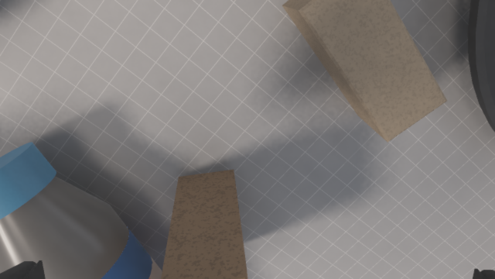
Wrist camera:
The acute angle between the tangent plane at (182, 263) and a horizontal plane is 90°.
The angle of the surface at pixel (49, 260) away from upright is 58°.
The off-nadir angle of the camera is 23°.
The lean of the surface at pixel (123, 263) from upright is 22°.
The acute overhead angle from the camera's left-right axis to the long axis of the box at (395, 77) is 52°.
